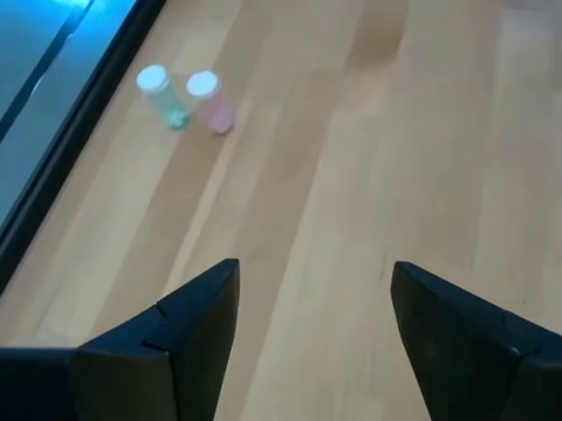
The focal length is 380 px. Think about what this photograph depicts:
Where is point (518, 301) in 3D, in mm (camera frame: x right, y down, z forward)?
(174, 67, 275)

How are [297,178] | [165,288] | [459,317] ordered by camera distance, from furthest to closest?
[297,178]
[165,288]
[459,317]

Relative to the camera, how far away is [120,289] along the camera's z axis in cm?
32.5

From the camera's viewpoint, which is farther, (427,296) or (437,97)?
(437,97)

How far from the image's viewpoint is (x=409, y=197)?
32.0 centimetres

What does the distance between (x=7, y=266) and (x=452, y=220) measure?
392mm

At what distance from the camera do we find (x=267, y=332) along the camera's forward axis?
0.959 feet

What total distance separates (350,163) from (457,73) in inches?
5.60

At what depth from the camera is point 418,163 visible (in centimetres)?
33.2

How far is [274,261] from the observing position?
315 millimetres

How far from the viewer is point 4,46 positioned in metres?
1.818

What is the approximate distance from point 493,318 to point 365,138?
29.5 centimetres

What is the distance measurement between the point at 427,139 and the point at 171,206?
0.792 ft

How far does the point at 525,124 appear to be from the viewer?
0.331m

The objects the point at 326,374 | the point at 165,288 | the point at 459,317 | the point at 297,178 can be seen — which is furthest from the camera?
the point at 297,178

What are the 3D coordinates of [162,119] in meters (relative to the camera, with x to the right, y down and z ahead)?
(-0.124, -0.094, 0.395)

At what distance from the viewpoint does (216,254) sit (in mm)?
325

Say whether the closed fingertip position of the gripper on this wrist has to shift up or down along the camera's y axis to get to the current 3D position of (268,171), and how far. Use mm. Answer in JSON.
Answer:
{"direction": "up", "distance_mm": 56}

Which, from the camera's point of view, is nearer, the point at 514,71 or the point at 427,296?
the point at 427,296

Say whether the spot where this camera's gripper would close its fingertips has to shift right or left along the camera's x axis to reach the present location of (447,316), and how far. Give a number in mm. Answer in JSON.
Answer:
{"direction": "right", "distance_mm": 23}

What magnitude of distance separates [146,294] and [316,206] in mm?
163

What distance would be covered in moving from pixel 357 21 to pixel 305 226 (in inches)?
9.57

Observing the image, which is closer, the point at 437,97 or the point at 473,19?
the point at 437,97

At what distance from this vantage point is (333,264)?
306 mm

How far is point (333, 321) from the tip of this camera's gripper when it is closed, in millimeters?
193

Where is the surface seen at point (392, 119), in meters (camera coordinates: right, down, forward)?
(0.104, -0.085, 0.354)

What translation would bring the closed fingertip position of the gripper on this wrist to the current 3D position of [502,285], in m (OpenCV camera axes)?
(0.156, 0.036, 0.171)
